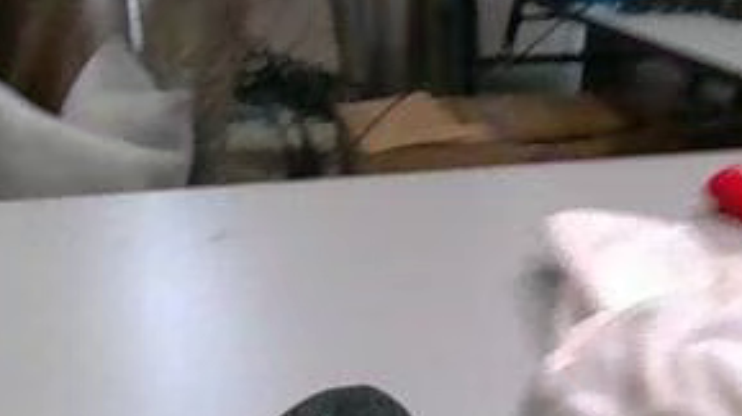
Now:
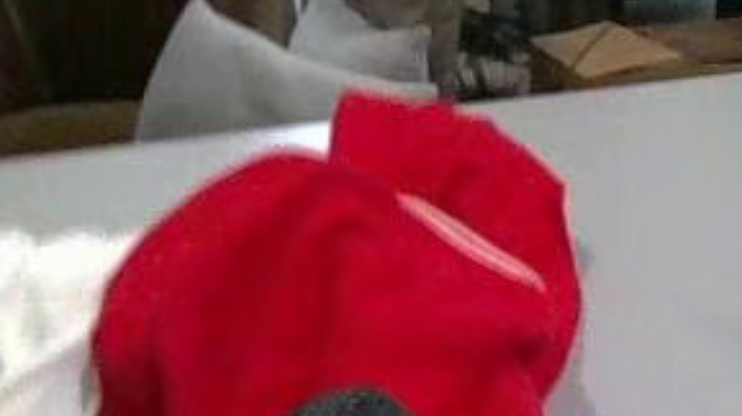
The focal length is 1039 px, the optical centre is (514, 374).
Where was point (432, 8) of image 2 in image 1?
[196, 71]
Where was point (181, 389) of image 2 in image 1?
out of view
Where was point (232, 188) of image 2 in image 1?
out of view
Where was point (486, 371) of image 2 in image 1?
out of view
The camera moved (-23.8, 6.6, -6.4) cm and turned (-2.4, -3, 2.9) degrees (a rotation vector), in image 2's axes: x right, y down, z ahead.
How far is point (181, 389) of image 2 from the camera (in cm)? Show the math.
Match in image 1: out of view, so can't triangulate
Depth: about 27.0 cm
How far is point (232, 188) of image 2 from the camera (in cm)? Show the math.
Match in image 1: out of view, so can't triangulate
Depth: about 34.7 cm
